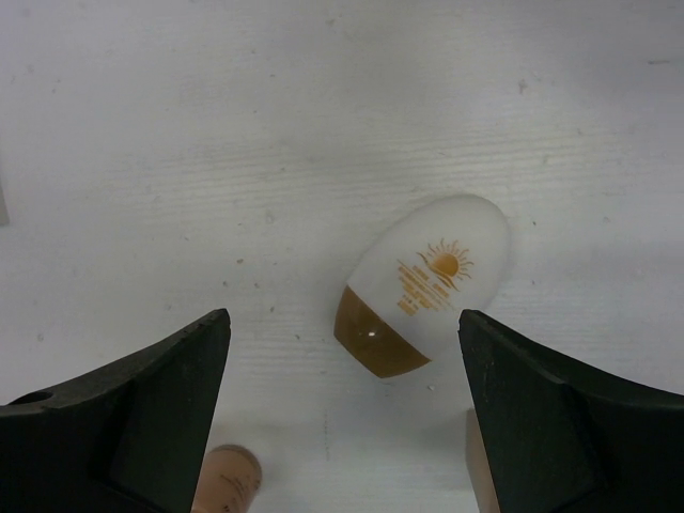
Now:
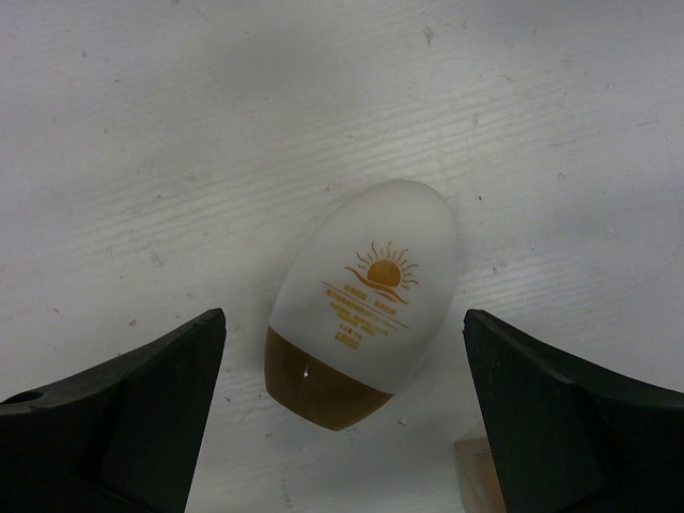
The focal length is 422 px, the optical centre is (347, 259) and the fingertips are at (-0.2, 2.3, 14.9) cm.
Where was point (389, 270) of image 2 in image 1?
[450, 262]
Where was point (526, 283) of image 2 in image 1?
[556, 300]
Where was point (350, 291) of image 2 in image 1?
[416, 271]
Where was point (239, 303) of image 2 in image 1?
[325, 263]
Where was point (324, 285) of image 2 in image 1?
[397, 263]
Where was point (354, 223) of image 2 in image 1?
[430, 221]
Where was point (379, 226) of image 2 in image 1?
[450, 227]
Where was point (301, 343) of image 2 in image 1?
[370, 302]
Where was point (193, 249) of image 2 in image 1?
[299, 215]
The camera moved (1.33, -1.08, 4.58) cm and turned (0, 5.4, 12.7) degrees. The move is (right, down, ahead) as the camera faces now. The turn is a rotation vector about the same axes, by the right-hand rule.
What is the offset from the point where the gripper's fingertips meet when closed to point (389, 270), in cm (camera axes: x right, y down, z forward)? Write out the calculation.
Same point in image 1: (450, 262)
Lens distortion: small
Without the rotation = (450, 262) rotated by (0, -5.4, -12.7) degrees = (407, 244)
Parallax in y = 244 - 270 = -26 px
Pixels from centre = 244 - 259 = -15 px
Depth = (focal length * move down - pixels from centre * move ahead) / parallax = (422 * (-1.08) - (-15) * 4.58) / (-26) = (-455.76 - (-68.7)) / (-26) = -387.06 / (-26) = 14.9 cm
Right of the camera = (x - centre x) * depth / focal length = (389 - 347) * 14.9 / 422 = 1.5 cm
Down from the camera = (y - centre y) * depth / focal length = (270 - 259) * 14.9 / 422 = 0.4 cm
Offset = (right, down, depth) - fingertips = (1.5, 0.4, 14.9) - (-0.2, 2.3, 14.9) = (1.7, -1.9, 0.0) cm
Between the fingers? maybe
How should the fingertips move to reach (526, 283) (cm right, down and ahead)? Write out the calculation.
Same point in image 1: (556, 300)
Lens distortion: small
Without the rotation = (556, 300) rotated by (0, -5.4, -12.7) degrees = (512, 258)
Parallax in y = 258 - 283 = -25 px
Pixels from centre = 258 - 259 = -1 px
Depth = (focal length * move down - pixels from centre * move ahead) / parallax = (422 * (-1.08) - (-1) * 4.58) / (-25) = (-455.76 - (-4.58)) / (-25) = -451.18 / (-25) = 18.0 cm
Right of the camera = (x - centre x) * depth / focal length = (526 - 347) * 18.0 / 422 = 7.6 cm
Down from the camera = (y - centre y) * depth / focal length = (283 - 259) * 18.0 / 422 = 1.0 cm
Offset = (right, down, depth) - fingertips = (7.6, 1.0, 18.0) - (-0.2, 2.3, 14.9) = (7.8, -1.3, 3.1) cm
Between the fingers? no
